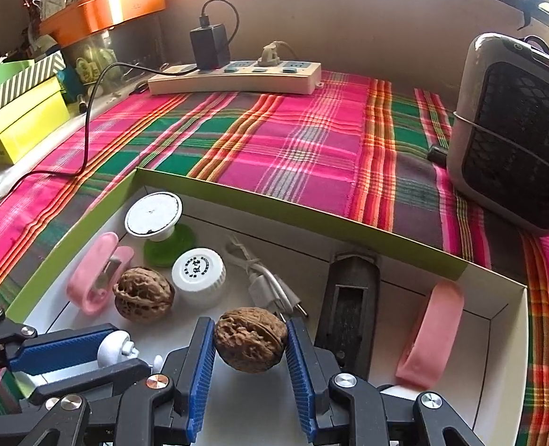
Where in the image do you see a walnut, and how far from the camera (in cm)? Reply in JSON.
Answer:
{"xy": [249, 338], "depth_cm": 10.1}

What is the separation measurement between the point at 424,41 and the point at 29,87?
63.2 cm

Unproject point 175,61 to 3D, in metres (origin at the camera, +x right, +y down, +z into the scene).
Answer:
(-0.210, -0.369, 0.554)

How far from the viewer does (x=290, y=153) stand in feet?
0.788

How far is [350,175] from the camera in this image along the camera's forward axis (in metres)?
0.216

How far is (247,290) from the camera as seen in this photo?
14.8 cm

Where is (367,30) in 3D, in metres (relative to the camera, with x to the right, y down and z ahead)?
(0.161, -0.323, 0.389)

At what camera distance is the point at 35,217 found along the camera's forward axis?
0.703ft

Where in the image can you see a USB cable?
(268, 286)

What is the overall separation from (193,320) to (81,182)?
205mm

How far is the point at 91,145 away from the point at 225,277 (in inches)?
10.83

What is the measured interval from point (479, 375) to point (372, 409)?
9.3cm

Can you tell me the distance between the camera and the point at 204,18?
1.096 feet

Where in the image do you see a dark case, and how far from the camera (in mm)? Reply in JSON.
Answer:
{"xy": [351, 305], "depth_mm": 117}

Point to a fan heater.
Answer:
[525, 135]

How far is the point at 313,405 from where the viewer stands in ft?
0.223

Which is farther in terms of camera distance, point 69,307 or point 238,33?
point 238,33

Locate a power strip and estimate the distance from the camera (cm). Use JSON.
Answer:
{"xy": [235, 77], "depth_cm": 34.7}

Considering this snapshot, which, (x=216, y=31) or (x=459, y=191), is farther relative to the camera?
(x=216, y=31)

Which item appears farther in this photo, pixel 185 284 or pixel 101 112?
pixel 101 112

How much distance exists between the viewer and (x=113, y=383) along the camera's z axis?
8.9cm

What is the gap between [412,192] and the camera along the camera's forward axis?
7.89 inches
